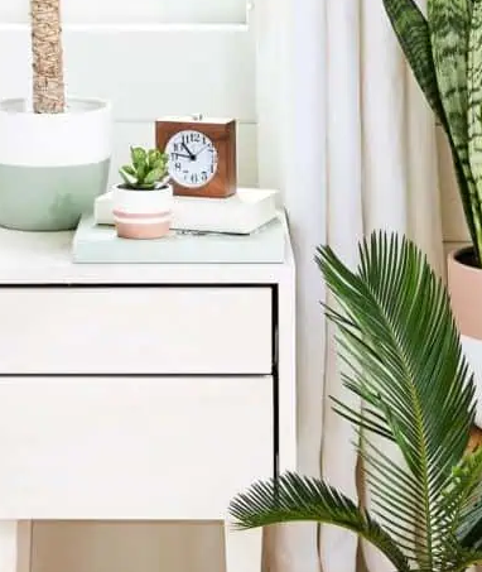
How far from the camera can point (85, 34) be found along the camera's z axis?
2.86m

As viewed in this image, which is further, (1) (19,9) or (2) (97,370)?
(1) (19,9)

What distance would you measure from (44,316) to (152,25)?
740mm

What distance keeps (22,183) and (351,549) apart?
798 mm

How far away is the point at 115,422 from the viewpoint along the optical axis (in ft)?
7.98

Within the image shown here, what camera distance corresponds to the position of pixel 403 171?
2731 millimetres

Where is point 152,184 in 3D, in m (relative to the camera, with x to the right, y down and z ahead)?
(-0.13, -0.15, 2.52)

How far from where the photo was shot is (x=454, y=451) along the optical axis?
2.25 m

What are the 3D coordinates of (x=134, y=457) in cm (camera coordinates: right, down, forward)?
(-15, 25, 244)

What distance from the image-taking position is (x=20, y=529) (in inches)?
109

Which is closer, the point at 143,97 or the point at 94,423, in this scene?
the point at 94,423

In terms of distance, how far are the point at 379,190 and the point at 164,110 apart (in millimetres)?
415

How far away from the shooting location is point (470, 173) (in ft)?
8.25

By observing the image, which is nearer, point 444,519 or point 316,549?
point 444,519

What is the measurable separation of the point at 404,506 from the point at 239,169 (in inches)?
31.9

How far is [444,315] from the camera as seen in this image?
2.27 meters

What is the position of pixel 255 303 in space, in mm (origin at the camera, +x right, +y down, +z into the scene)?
(21, 25, 2425)

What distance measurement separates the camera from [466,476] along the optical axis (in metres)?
2.23

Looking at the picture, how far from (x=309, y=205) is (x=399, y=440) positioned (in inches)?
21.2

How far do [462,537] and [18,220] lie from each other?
0.84 meters

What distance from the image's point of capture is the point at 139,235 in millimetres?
2467
